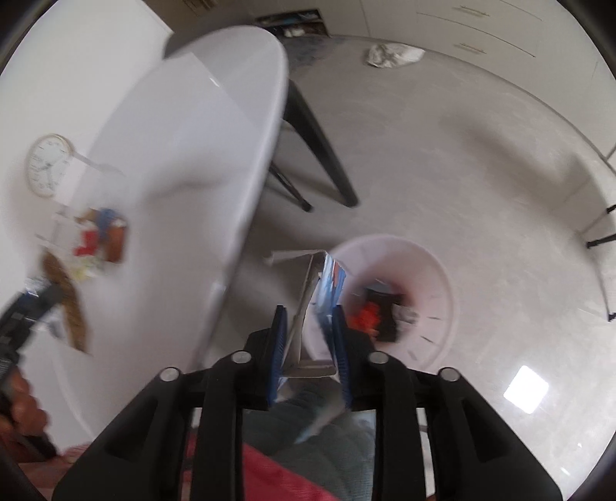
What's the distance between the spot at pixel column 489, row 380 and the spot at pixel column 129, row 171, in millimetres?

Roughly 1218 mm in a straight line.

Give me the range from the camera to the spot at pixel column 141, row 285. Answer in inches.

Roughly 9 in from the viewpoint.

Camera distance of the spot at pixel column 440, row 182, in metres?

The camera is 0.85 m from the spot at pixel column 440, row 182.

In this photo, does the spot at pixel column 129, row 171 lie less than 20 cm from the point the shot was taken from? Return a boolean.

False

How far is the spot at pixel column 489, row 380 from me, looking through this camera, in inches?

Estimated at 24 in.

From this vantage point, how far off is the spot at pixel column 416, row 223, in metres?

Close to 0.85 m.

